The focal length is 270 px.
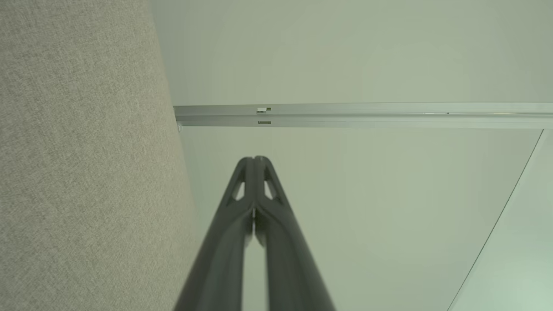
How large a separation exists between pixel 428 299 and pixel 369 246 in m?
0.39

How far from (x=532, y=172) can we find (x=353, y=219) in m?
0.50

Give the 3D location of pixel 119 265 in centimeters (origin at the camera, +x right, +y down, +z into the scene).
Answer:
(-14.2, 10.1, 23.2)

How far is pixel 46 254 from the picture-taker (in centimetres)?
15.5

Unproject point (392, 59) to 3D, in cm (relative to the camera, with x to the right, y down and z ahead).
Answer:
(25.6, -21.2, 62.5)

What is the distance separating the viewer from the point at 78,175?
182 millimetres

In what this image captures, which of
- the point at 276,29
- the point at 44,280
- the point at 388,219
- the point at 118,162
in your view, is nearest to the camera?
the point at 44,280

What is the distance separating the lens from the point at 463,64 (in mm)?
644

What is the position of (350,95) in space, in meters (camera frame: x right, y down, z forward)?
(0.177, -0.144, 0.670)

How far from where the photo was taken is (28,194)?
141 mm

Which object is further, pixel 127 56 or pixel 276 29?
pixel 276 29

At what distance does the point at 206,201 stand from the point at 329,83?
0.51 m

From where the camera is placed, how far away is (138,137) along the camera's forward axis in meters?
0.27

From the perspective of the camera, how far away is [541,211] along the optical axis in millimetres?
873

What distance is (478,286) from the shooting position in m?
1.04

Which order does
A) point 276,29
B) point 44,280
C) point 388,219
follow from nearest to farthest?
point 44,280
point 276,29
point 388,219

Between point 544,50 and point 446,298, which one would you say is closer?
point 544,50

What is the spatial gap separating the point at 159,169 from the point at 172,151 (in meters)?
0.05

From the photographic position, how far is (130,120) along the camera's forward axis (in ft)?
0.83

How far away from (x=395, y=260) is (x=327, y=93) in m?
0.66

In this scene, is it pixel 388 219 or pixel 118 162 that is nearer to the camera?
pixel 118 162

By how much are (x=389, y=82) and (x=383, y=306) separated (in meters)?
0.90

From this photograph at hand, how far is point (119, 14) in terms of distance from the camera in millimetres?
235
